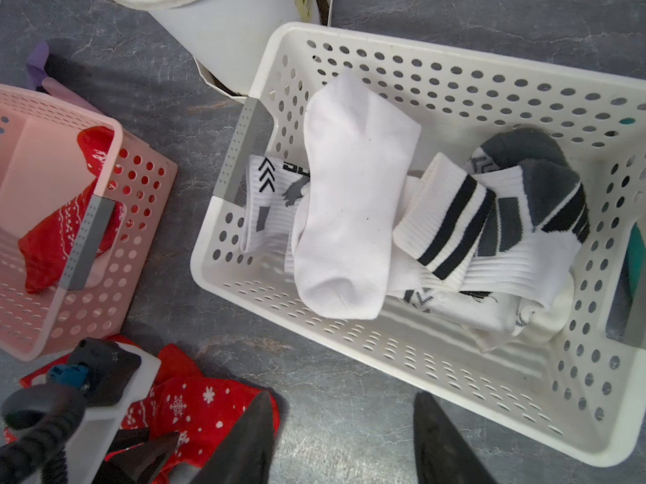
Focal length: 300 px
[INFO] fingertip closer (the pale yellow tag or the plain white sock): The plain white sock
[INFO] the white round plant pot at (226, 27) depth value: 228 mm
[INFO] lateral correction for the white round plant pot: Left
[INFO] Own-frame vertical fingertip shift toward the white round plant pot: Up
